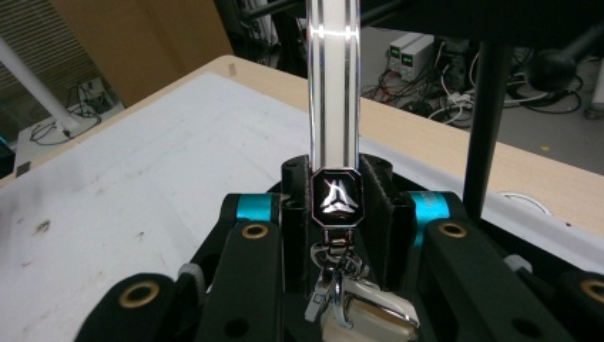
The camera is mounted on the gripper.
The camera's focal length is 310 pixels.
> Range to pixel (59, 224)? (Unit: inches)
~14.8 inches
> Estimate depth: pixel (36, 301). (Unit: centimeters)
~29.8 centimeters
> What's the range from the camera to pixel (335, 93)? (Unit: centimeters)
~9.6 centimeters
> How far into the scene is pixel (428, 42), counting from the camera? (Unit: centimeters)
~155.6 centimeters
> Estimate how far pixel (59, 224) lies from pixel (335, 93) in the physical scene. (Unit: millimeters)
~425 millimeters
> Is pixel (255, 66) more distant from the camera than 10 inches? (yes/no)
yes
